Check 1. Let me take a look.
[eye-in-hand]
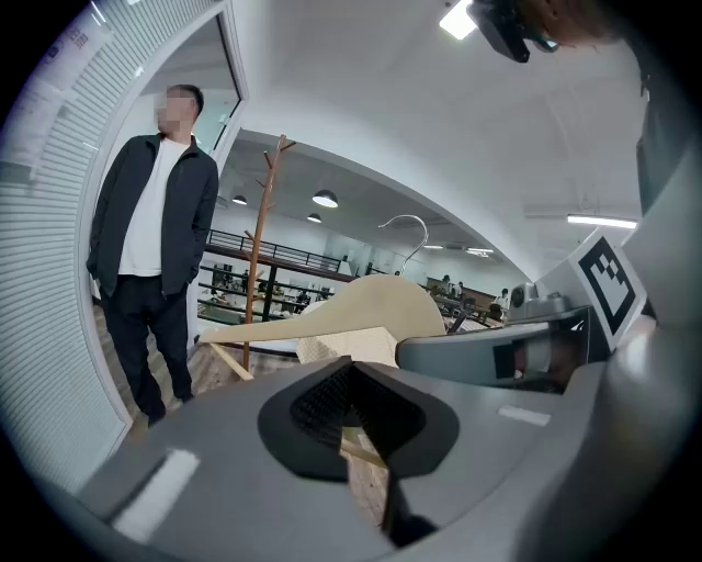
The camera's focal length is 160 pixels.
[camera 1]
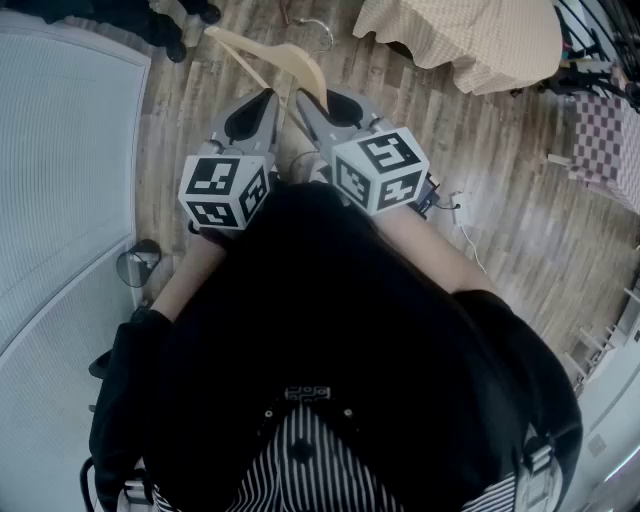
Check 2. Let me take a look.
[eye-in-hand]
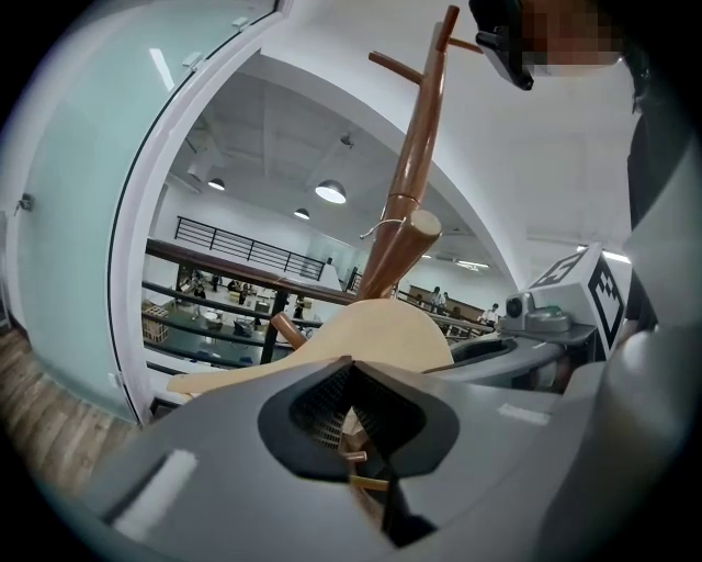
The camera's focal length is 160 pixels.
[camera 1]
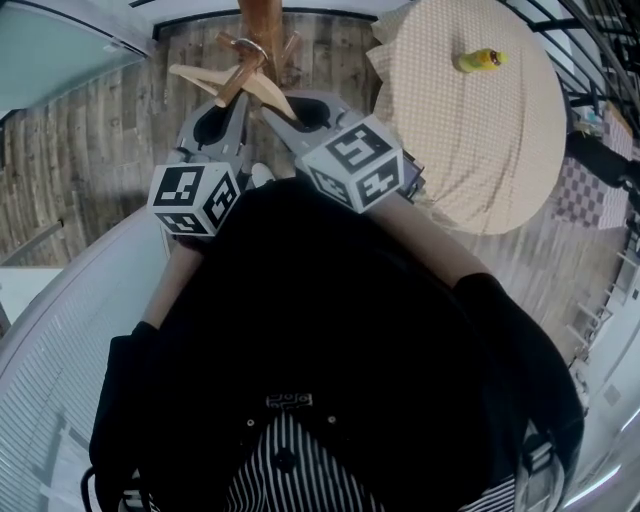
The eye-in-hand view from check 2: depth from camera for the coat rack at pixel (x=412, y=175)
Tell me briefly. 0.13 m or so.
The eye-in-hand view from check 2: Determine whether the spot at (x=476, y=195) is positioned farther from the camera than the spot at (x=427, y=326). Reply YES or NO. YES
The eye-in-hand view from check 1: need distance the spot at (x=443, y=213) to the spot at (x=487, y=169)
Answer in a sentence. My estimate is 1.27 m.
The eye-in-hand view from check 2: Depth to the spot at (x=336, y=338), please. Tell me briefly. Somewhere near 0.11 m.
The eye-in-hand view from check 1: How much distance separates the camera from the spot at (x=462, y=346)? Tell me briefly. Maybe 0.09 m.
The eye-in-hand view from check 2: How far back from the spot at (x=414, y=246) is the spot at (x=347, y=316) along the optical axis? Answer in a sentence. I'd say 0.04 m.
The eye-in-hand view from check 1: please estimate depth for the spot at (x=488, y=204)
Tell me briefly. 2.35 m.
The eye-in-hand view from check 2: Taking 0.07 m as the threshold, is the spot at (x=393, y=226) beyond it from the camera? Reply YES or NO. YES
